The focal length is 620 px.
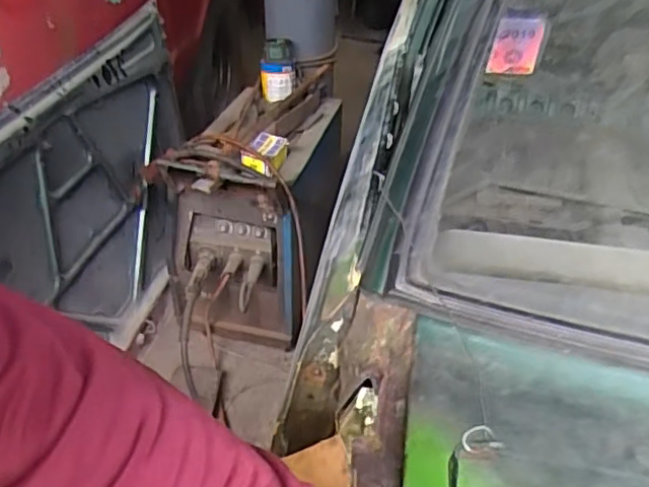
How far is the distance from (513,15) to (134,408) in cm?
54.7

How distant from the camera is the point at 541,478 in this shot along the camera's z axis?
1.432 feet

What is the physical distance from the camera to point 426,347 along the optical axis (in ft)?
1.76

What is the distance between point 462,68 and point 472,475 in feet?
1.32

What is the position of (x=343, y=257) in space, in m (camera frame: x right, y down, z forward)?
(0.020, 0.015, 0.683)

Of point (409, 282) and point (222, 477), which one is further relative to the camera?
point (409, 282)

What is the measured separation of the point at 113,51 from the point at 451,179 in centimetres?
130.7

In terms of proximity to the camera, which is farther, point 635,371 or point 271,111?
point 271,111

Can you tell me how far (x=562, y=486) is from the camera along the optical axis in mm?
431

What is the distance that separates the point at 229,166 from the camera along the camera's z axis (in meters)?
1.47

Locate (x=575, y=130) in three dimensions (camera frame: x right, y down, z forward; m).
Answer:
(0.229, -0.103, 0.576)

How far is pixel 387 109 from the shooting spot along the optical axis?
103.0 cm

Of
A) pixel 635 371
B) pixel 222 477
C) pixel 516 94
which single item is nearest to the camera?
pixel 222 477

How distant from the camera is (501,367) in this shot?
51.1 centimetres

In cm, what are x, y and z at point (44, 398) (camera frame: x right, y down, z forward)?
(-13.7, 7.5, 29.6)

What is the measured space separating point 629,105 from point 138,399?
19.50 inches

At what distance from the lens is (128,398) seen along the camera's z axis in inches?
12.25

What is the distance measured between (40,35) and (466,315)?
124.8 cm

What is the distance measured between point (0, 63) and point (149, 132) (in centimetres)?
57.5

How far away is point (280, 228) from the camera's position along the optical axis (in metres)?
1.56

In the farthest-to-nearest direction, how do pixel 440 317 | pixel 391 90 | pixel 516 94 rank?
pixel 391 90, pixel 516 94, pixel 440 317

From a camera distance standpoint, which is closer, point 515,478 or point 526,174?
point 515,478

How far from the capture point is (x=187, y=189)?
5.079ft
